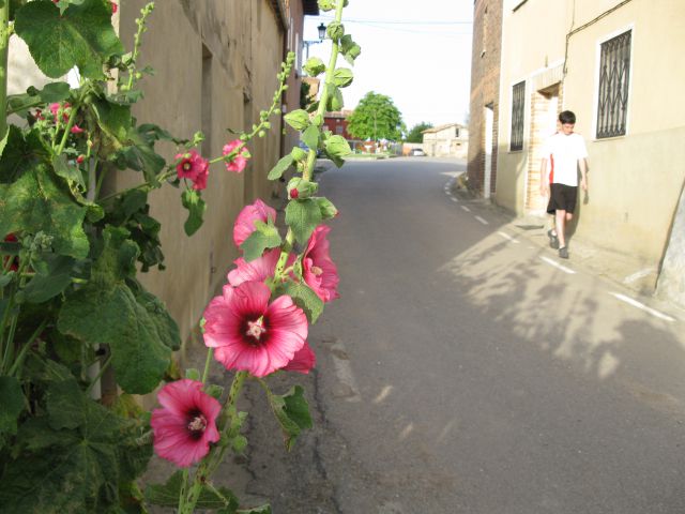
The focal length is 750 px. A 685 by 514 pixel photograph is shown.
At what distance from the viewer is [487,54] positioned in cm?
2075

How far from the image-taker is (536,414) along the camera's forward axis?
461 cm

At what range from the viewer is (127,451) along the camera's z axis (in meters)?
1.67

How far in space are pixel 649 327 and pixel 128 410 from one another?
519 centimetres

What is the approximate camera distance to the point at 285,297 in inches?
48.2

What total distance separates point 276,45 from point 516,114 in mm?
5846

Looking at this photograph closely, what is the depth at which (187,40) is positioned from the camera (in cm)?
529

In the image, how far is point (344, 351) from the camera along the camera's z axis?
6016mm

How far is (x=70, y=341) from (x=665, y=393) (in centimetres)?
426

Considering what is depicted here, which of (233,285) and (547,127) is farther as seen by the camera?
(547,127)

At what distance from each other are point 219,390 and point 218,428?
0.12 m

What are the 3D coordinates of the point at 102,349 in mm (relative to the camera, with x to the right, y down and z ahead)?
(-855, 329, 2674)

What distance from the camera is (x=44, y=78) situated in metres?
3.28

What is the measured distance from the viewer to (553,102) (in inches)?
599

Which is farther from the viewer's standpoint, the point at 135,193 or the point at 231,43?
the point at 231,43

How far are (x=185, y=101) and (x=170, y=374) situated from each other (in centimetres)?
345

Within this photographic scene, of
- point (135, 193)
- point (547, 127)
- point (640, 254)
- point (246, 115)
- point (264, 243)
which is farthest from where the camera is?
point (547, 127)

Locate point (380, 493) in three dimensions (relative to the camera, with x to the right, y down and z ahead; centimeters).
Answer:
(18, 114, 362)

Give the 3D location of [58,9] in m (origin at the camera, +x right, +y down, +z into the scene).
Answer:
(-0.50, -0.44, 1.33)

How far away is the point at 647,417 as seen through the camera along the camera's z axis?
15.1 ft

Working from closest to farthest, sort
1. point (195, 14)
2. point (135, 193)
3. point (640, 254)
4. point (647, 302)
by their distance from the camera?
point (135, 193), point (195, 14), point (647, 302), point (640, 254)

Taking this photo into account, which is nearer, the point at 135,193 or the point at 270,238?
the point at 270,238

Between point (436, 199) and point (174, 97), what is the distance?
15755 millimetres
